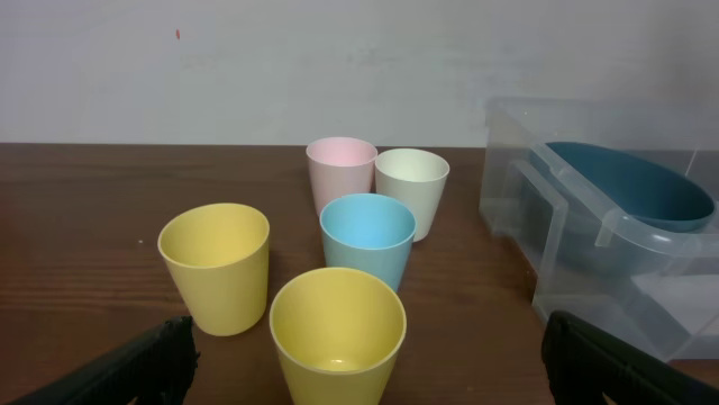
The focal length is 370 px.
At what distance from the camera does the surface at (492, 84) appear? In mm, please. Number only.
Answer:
562
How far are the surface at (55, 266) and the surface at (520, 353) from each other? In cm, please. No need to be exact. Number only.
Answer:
43
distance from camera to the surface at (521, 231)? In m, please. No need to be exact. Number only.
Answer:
0.39
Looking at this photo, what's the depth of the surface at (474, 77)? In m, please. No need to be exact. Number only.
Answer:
0.55
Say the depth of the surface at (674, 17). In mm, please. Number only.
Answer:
523
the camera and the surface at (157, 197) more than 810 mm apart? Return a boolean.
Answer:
false
